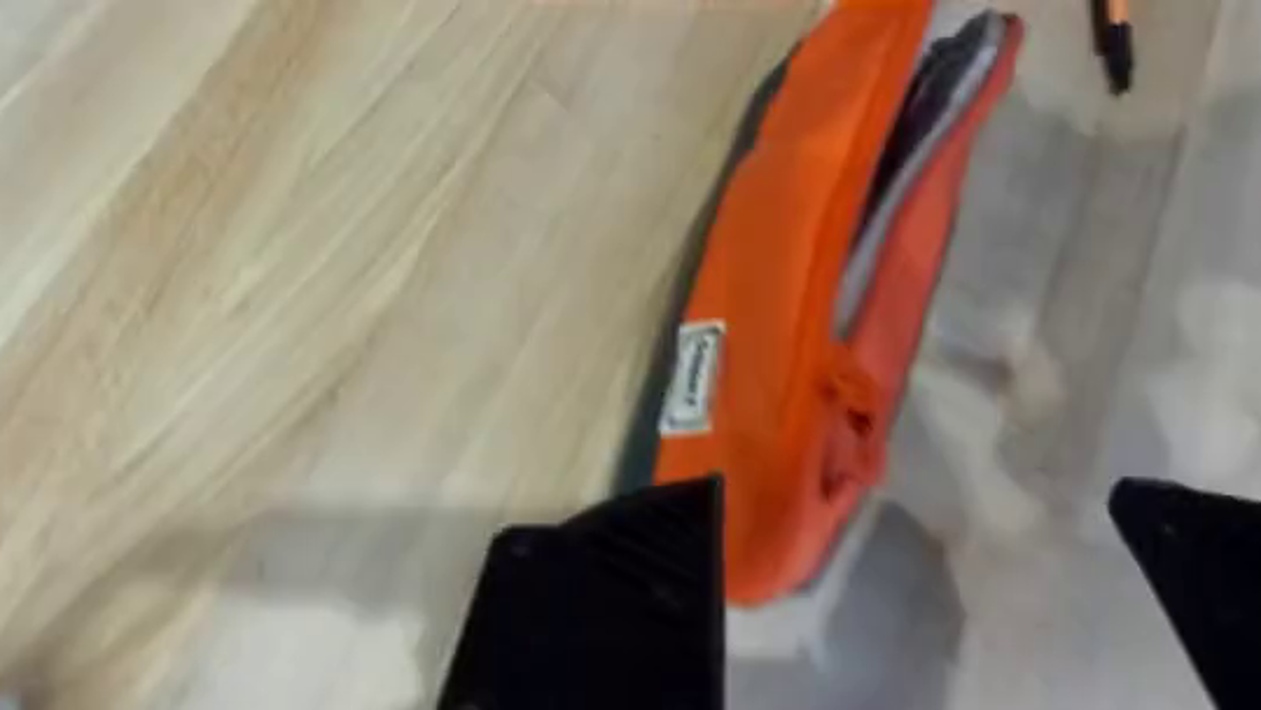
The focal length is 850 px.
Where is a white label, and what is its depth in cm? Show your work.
Location: (701, 335)
Endpoints: (684, 433), (699, 322)
Size in pixels = sqrt((699 - 684)**2 + (433 - 322)**2) = 112 px
Physical size ~ 3.7 cm
Distance = focal length * physical size / size in pixels = 850 * 3.7 / 112 = 28.1 cm
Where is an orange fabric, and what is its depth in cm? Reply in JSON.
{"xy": [806, 386], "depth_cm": 23.2}
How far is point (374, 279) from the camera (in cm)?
29.3
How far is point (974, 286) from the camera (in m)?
0.355
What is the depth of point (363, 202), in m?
0.297
